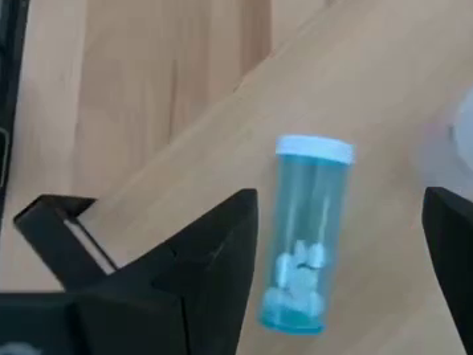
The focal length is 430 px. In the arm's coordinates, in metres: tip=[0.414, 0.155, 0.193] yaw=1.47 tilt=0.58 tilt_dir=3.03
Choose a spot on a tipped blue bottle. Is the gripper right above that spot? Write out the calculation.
Tipped blue bottle: at (306, 231)
Spot straight below the gripper: (329, 208)
Offset right in the image ≈ -0.007 m
Offset up in the image ≈ -0.008 m
Image right, in the arm's axes = (cos(yaw), sin(yaw)) = (cos(1.47), sin(1.47)) = (0.101, 0.995)
Image up, in the arm's axes = (-sin(yaw), cos(yaw)) = (-0.995, 0.101)
Move = offset right * image right + offset up * image up = -0.007 * (0.101, 0.995) + (-0.008) * (-0.995, 0.101) = (0.007, -0.008) m
Goal = tip + move = (0.414, 0.155) + (0.007, -0.008) = (0.421, 0.147) m
Distance to move = sqrt(0.007^2 + (-0.008)^2) = 0.011 m
Lined up (within 0.02 m)? 0.011 < 0.02, so yes
